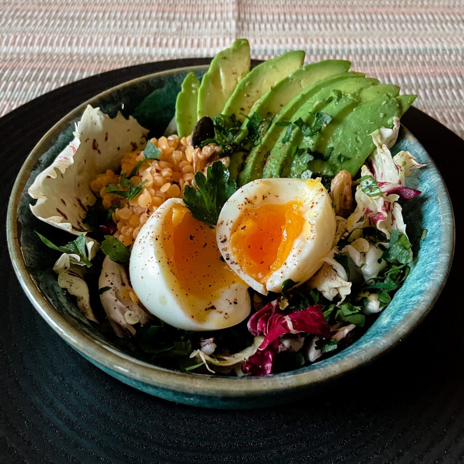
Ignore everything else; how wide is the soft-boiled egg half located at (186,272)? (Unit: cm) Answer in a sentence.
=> Edge to edge, the soft-boiled egg half located at (186,272) spans 3.6 cm.
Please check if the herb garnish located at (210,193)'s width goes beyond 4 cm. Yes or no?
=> No
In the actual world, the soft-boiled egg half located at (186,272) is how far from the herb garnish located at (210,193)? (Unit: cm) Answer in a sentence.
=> The distance from the soft-boiled egg half located at (186,272) to the herb garnish located at (210,193) is 3.5 cm.
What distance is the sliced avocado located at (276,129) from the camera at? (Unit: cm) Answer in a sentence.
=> In this image, the depth of the sliced avocado located at (276,129) is roughly 28.3 cm.
